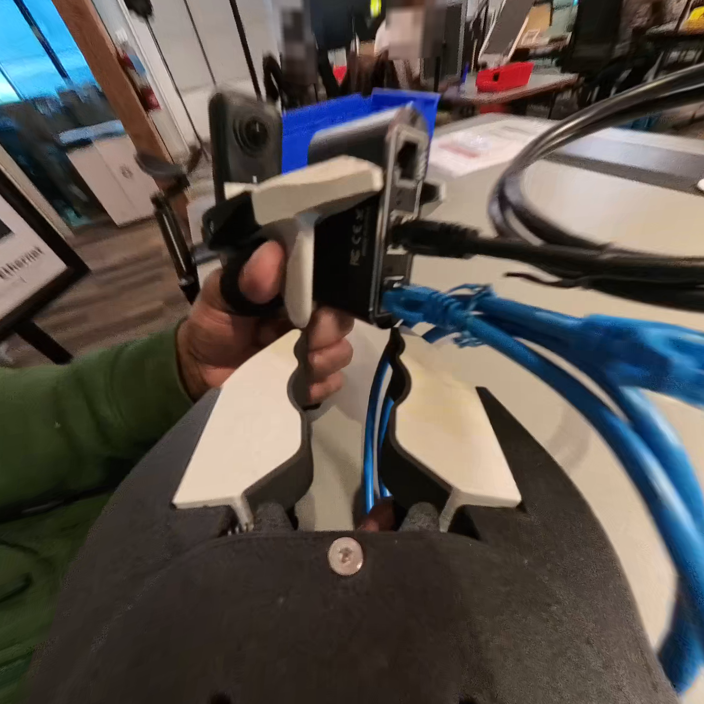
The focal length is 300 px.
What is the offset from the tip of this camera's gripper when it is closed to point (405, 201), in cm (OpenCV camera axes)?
(2.1, -4.7, -3.6)

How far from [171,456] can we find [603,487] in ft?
0.669

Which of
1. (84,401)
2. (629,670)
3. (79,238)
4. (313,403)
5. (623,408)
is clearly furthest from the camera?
(79,238)

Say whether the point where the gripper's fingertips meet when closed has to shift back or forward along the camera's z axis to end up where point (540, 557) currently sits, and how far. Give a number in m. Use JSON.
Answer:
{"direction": "back", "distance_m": 0.091}

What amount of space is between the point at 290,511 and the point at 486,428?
13.7 centimetres

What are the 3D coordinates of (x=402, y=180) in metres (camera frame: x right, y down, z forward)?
(0.018, -0.061, 0.105)

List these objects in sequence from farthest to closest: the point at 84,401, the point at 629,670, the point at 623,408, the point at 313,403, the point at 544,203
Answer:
the point at 544,203, the point at 84,401, the point at 313,403, the point at 623,408, the point at 629,670

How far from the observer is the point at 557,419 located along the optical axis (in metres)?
0.187

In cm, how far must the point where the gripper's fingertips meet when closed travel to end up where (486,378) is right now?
12.5

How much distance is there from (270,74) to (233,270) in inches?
183.59

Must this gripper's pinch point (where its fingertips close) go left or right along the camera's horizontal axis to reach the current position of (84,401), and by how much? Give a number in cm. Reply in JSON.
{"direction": "left", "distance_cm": 21.0}

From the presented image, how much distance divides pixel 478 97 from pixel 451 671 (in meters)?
2.642

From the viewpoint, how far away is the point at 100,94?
3552mm

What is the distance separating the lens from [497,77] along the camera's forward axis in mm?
1961

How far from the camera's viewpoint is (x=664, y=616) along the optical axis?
123 mm

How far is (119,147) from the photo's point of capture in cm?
282.5

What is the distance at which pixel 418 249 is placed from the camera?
0.106m

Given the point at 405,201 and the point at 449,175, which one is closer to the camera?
the point at 405,201

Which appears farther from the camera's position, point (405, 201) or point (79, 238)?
point (79, 238)

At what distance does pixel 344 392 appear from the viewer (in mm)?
226

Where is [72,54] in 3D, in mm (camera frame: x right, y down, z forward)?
(-3871, -4114, 4089)

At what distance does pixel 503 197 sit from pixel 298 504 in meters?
0.183

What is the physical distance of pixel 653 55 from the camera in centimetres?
271.0

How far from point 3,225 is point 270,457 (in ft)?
1.970

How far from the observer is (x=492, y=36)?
7.224ft

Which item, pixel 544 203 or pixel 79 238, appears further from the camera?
pixel 79 238

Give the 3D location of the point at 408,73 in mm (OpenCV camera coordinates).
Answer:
(337, -1665, 1766)
